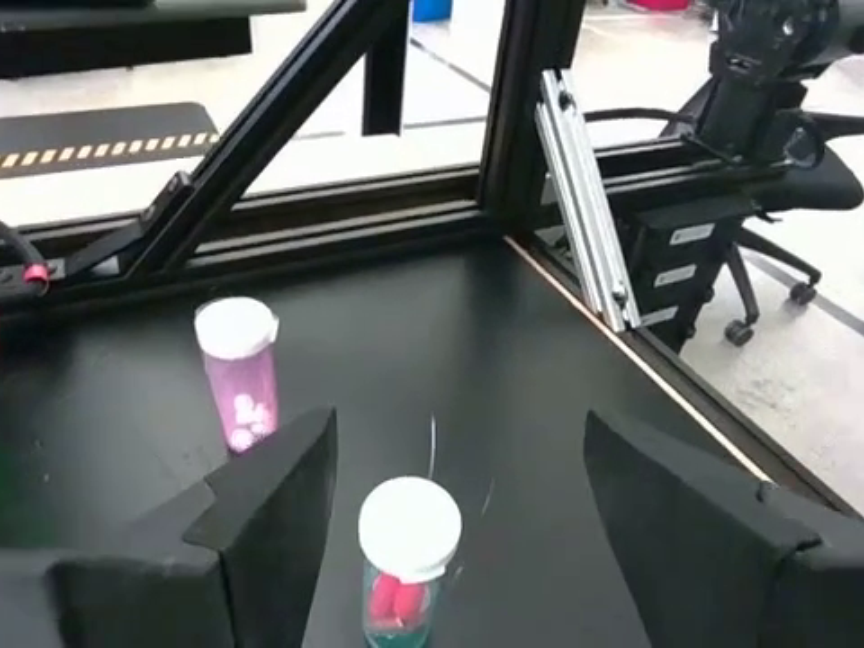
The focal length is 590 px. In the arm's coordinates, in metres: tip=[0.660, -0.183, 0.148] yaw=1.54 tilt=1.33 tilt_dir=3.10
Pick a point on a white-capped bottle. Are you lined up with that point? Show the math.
White-capped bottle: at (407, 575)
Spot straight below the gripper: (443, 593)
Offset right in the image ≈ -0.008 m
Offset up in the image ≈ 0.004 m
Image right, in the arm's axes = (cos(yaw), sin(yaw)) = (cos(1.54), sin(1.54)) = (0.031, 1.000)
Image up, in the arm's axes = (-sin(yaw), cos(yaw)) = (-1.000, 0.031)
Move = offset right × image right + offset up × image up = -0.008 × (0.031, 1.000) + 0.004 × (-1.000, 0.031) = (-0.004, -0.008) m
Target = tip + move = (0.660, -0.183) + (-0.004, -0.008) = (0.656, -0.191) m
Length of the move = √((-0.004)² + (-0.008)²) = 0.009 m
Lined up (within 0.02 m)? 0.009 < 0.02, so yes
